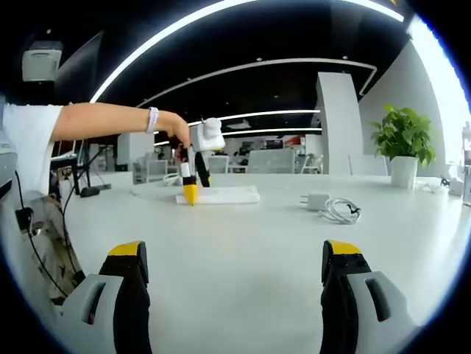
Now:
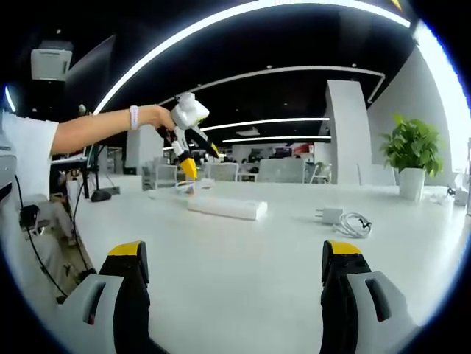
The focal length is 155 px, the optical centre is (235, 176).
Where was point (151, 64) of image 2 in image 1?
[140, 60]
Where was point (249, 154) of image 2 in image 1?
[240, 147]
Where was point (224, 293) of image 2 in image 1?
[199, 277]
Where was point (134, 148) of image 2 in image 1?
[125, 145]
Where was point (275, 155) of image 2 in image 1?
[266, 147]
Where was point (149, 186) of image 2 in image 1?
[141, 182]
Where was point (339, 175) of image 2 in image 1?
[330, 165]
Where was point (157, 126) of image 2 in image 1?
moved
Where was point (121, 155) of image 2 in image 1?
[112, 153]
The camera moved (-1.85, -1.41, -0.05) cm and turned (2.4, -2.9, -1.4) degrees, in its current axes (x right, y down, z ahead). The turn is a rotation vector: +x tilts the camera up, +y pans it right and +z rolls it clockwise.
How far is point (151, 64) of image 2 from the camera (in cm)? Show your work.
Match in image 1: (140, 60)
Lens distortion: too large to triangulate
Depth by eye ≈ 209.9 cm
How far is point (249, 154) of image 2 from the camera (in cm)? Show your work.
Match in image 1: (240, 147)
Lens distortion: small
With the camera's turn undone = (240, 147) rotated by (-2.4, 2.9, 1.4) degrees = (248, 154)
Disparity in x = 248 − 249 = -1 px, too small to triangulate
Depth by eye ≈ 486.0 cm
